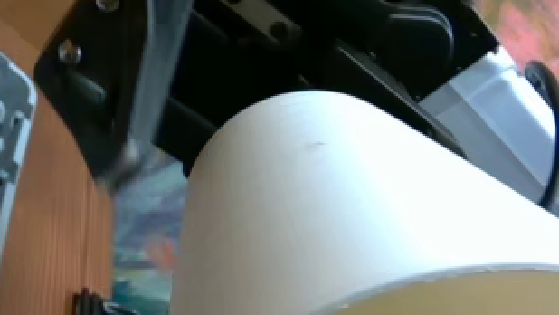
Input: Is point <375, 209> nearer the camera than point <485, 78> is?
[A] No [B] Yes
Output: [B]
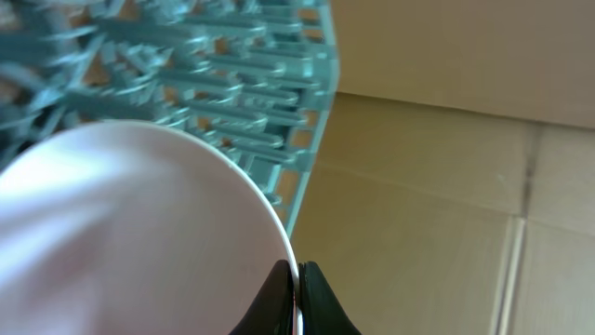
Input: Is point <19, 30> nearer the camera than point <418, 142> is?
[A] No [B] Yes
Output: [B]
